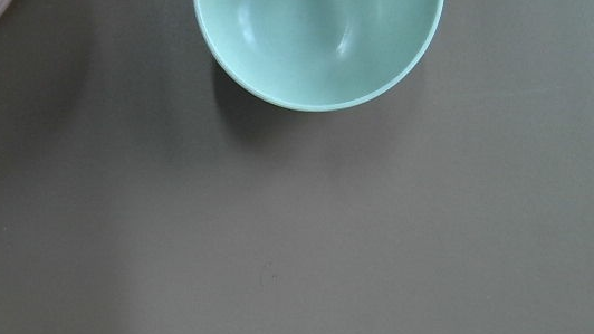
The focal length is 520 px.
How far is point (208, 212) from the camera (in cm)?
34.1
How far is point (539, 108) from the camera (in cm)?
34.1
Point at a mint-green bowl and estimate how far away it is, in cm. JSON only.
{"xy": [315, 36], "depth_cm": 32.9}
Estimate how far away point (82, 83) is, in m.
0.334
